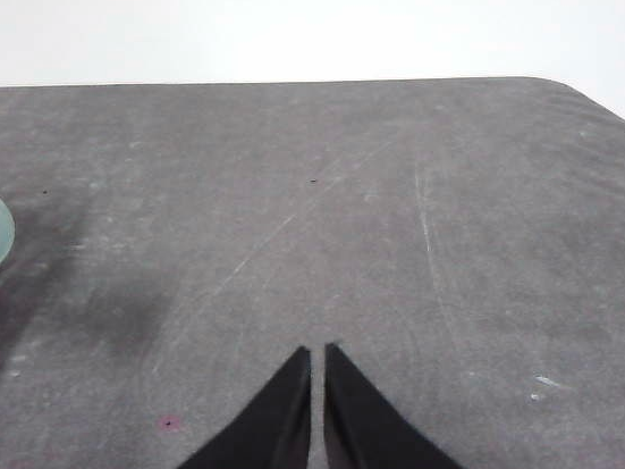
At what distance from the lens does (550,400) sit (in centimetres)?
25.8

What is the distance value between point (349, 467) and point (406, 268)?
10.60 inches

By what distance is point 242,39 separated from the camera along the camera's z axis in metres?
0.655

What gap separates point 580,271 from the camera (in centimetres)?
34.9

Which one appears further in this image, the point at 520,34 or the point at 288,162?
the point at 520,34

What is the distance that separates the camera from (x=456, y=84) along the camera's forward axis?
698 mm

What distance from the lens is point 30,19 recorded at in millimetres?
621

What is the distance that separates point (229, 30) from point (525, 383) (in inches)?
21.66

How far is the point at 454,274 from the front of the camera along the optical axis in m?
0.344

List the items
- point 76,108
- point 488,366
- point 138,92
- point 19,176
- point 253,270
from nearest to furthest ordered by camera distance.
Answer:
point 488,366 < point 253,270 < point 19,176 < point 76,108 < point 138,92

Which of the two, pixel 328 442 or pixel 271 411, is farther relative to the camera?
pixel 328 442

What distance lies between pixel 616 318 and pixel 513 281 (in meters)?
0.062

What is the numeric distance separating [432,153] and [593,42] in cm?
36.4

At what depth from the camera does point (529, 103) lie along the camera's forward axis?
63.7 centimetres

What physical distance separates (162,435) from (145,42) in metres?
0.545

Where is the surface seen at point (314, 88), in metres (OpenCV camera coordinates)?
(0.003, -0.193, 0.676)

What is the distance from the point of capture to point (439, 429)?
243 millimetres

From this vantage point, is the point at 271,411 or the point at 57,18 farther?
the point at 57,18

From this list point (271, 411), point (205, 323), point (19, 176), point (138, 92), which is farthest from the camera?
point (138, 92)

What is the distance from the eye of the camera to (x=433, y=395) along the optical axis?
0.853ft

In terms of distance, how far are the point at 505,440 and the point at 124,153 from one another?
40.8cm

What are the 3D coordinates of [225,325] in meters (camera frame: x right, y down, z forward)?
(-0.051, 0.053, 0.299)

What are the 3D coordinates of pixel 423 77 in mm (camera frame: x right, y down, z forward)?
(151, -214, 701)
